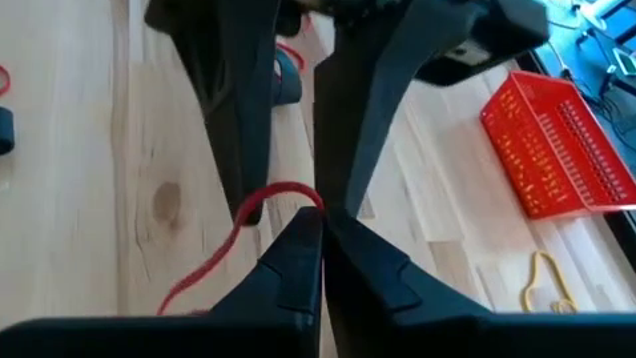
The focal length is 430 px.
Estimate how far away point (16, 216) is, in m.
0.22
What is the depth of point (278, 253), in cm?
7.7
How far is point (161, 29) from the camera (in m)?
0.15
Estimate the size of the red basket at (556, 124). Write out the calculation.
Actual size ≈ 14.3 cm
Opposite edges: (506, 80), (591, 212)
Apparent size = sqrt((591 - 506)^2 + (212 - 80)^2) = 157 px
